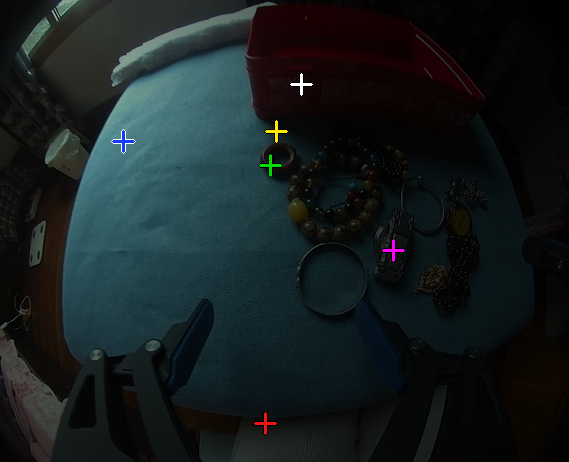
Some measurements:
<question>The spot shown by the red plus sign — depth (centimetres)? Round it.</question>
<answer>16 cm</answer>
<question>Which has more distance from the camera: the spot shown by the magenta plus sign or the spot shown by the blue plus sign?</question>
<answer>the spot shown by the blue plus sign</answer>
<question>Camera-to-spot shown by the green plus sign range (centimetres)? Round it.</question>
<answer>16 cm</answer>
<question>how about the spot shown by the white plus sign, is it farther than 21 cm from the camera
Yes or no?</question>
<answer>no</answer>
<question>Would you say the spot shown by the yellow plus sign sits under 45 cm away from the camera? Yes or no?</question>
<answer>yes</answer>
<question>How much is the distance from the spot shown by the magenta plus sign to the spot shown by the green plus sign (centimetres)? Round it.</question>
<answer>11 cm</answer>
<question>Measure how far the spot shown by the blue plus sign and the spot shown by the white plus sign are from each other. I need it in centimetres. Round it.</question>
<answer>22 cm</answer>
